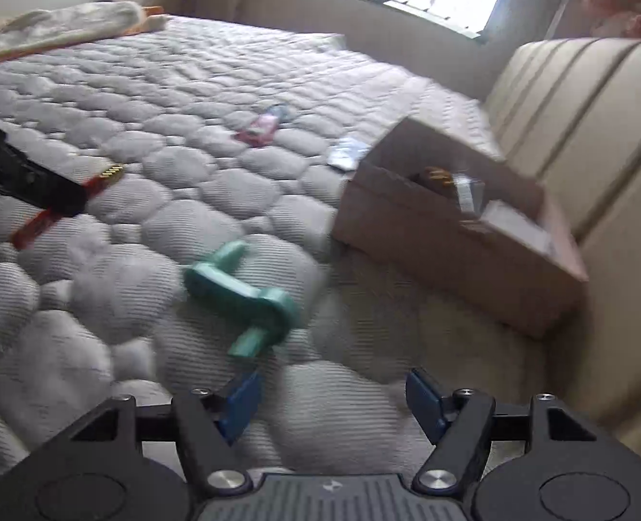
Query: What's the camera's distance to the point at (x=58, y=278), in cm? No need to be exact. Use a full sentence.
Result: The point at (x=58, y=278) sits 18cm from the camera.
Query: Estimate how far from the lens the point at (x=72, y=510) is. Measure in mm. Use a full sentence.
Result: The distance from the camera to the point at (x=72, y=510) is 38mm.
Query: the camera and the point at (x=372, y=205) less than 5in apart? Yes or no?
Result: No.
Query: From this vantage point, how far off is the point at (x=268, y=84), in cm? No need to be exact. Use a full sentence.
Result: The distance between the lens and the point at (x=268, y=84) is 60cm.
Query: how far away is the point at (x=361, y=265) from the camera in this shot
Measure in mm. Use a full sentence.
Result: The point at (x=361, y=265) appears at a camera distance of 277mm.
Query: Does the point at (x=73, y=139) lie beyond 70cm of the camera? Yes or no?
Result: No.
